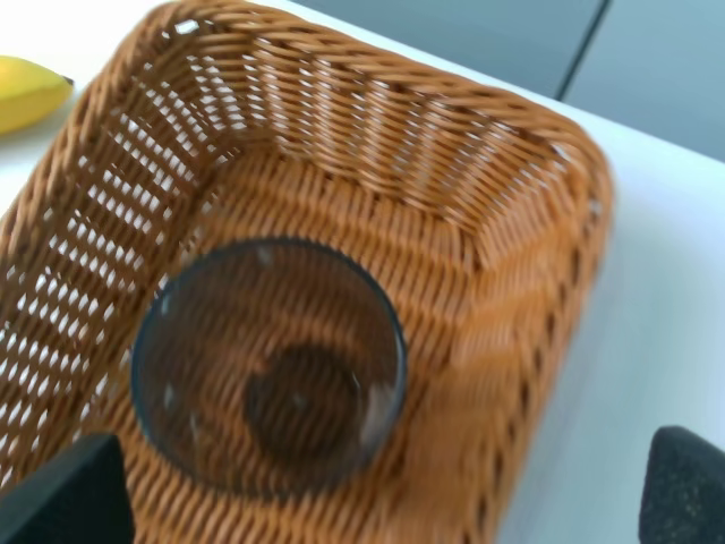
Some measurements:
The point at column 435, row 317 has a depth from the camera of 314 mm.
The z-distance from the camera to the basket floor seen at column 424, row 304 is 316 mm.
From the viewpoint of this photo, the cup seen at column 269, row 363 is 294 mm away.
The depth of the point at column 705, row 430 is 298 mm.
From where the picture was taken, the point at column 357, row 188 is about 337 mm away.
